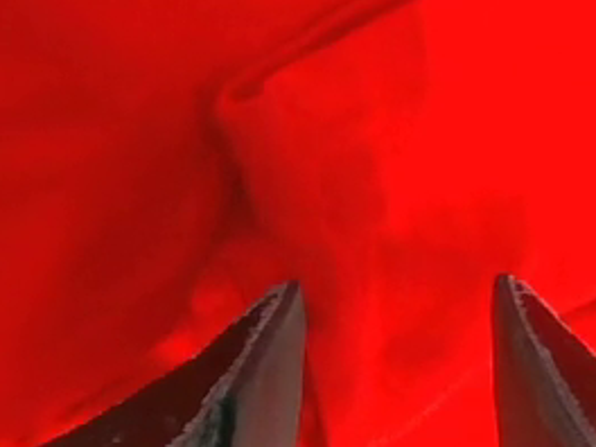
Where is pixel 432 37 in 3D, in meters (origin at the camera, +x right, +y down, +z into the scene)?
(0.025, -0.034, 0.160)

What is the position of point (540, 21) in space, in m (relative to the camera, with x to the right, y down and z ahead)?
(0.048, -0.040, 0.170)

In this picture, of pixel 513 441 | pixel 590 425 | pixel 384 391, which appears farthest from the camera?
pixel 384 391

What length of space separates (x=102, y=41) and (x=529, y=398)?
0.290 ft

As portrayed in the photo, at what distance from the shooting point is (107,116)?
15.0 centimetres

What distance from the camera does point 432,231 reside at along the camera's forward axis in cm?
17.1

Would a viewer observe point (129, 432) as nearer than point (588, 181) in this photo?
Yes

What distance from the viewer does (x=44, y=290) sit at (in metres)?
0.155

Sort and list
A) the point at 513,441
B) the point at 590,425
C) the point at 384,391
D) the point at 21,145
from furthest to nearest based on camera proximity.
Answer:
the point at 384,391 → the point at 21,145 → the point at 513,441 → the point at 590,425

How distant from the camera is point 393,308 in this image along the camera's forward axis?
17.0cm

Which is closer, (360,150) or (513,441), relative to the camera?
(513,441)

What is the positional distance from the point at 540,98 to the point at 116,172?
84mm

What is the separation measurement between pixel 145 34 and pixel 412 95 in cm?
4.8

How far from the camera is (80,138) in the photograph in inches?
5.90

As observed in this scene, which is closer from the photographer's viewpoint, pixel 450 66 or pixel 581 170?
pixel 450 66

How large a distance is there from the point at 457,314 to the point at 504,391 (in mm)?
55

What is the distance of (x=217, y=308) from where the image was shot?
0.543 feet

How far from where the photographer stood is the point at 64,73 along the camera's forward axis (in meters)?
0.145

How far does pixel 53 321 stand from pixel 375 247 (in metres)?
0.058

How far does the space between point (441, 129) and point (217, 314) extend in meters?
0.054

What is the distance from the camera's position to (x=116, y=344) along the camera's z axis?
6.43 inches

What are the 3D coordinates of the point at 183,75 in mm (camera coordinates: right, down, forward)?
(-19, -25, 152)

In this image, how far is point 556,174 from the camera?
182 mm
